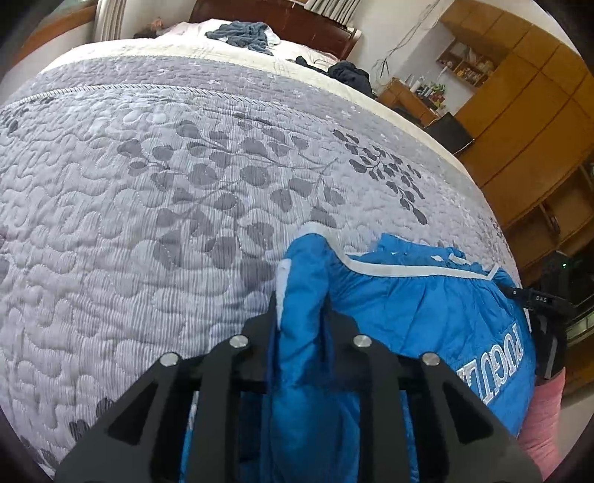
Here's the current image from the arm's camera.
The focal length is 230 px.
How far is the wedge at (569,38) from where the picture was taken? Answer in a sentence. I'd need a view that shows the wedge, and this one doesn't.
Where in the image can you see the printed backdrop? I can't find the printed backdrop in this picture.
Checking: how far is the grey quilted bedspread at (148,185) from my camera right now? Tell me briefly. 14.1 centimeters.
